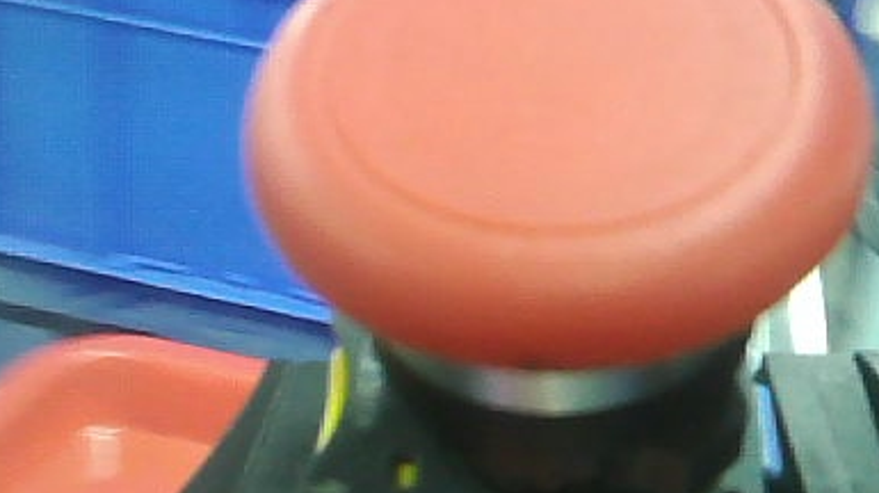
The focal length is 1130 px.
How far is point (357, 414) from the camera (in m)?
0.092
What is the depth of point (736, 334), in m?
0.078
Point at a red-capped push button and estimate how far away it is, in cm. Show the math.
Position in the image: (560, 133)
Edge pixels: (250, 134), (871, 134)
Size in the image = 871 - 250 = 621 px
Physical size: about 4.4 cm
Depth = focal length * physical size / size in the image = 1130 * 4.4 / 621 = 8.0 cm
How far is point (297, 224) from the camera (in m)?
0.075
